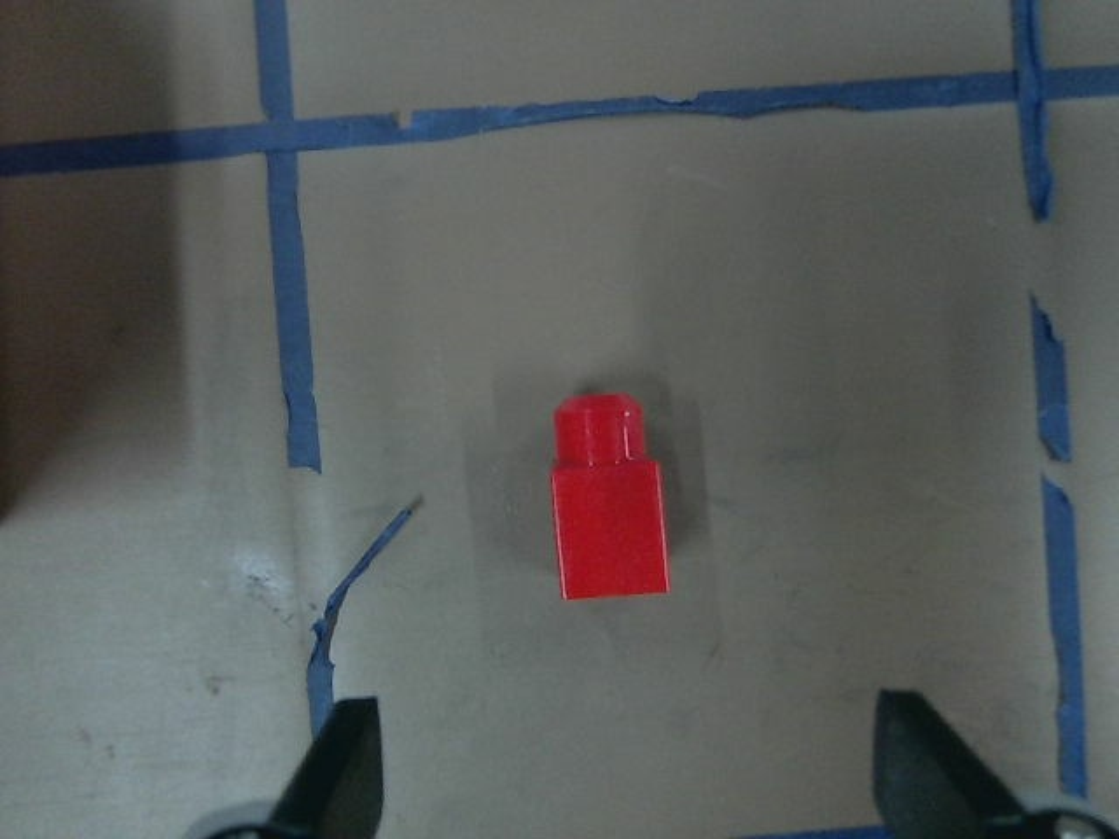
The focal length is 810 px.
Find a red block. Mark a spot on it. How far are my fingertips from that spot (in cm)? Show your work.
Where the fingertips would meet: at (624, 717), depth: about 16.0 cm
Red block: at (607, 502), depth: about 22.8 cm
Ahead = object depth - fingertip depth = 22.8 - 16.0 = 6.8 cm
Right of the fingertips: about 0.0 cm
Down from the fingertips: about -3.5 cm
Distance = sqrt(ahead^2 + right^2 + down^2) = sqrt(6.8^2 + 0.0^2 + (-3.5)^2) = 7.6 cm
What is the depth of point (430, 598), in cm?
26.0
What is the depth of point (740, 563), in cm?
26.1
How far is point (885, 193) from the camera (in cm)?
25.7
